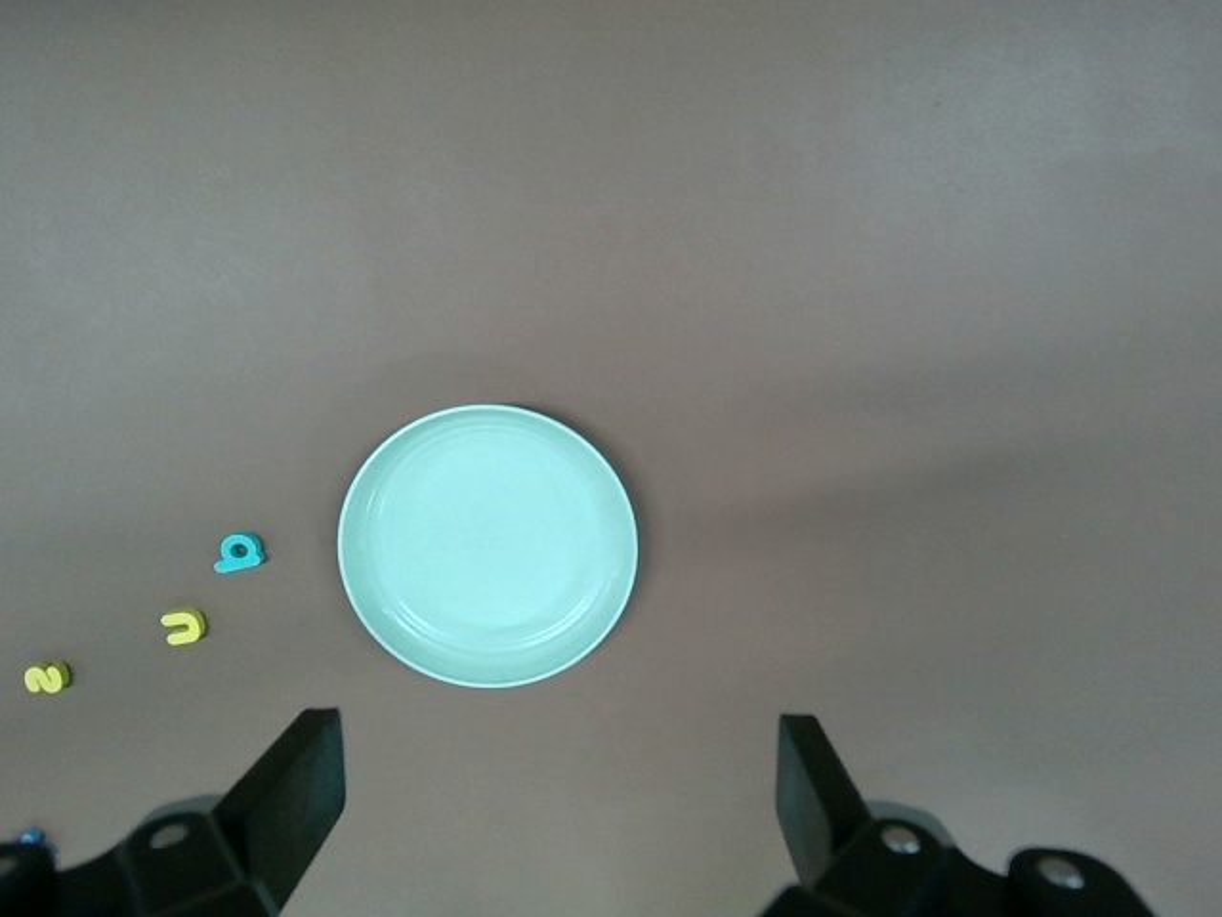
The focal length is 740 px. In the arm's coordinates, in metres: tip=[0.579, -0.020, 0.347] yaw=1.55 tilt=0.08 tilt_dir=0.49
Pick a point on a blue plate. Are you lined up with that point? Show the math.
Blue plate: at (489, 526)
Going straight down, the gripper lands at: (573, 455)
Error right in the picture ≈ -0.059 m
Error up in the picture ≈ -0.050 m
Picture right, in the arm's axes = (cos(yaw), sin(yaw)) = (cos(1.55), sin(1.55)) = (0.021, 1.000)
Picture up, in the arm's axes = (-sin(yaw), cos(yaw)) = (-1.000, 0.021)
Move = error right * picture right + error up * picture up = -0.059 * (0.021, 1.000) + (-0.050) * (-1.000, 0.021) = (0.049, -0.060) m
New position = tip + move = (0.579, -0.020) + (0.049, -0.060) = (0.628, -0.080) m
Length of the move = sqrt(0.049^2 + (-0.060)^2) = 0.077 m
Lined up (within 0.02 m)? 0.077 >= 0.02, so no
